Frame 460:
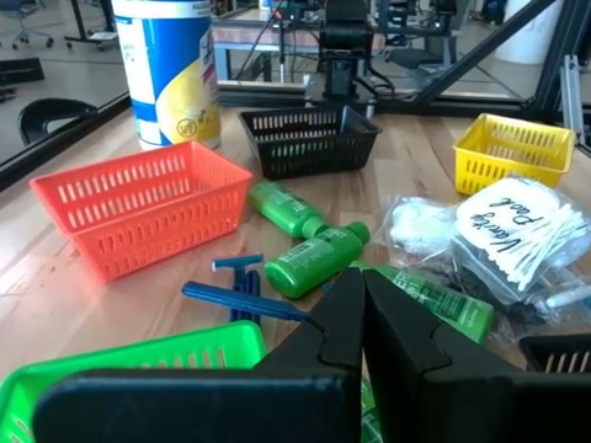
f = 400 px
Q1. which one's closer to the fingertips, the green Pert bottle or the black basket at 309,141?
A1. The green Pert bottle.

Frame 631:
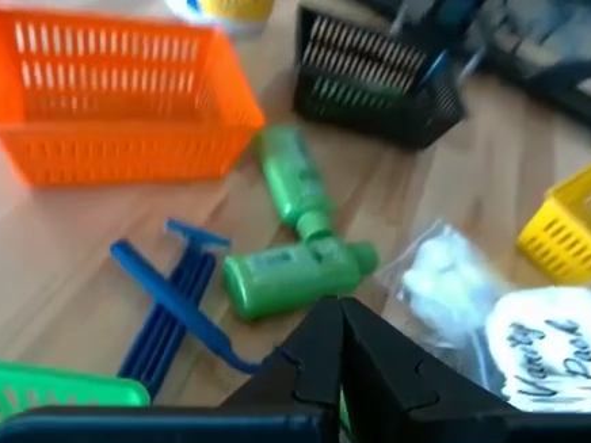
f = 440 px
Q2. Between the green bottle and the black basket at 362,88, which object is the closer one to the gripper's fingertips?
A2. The green bottle.

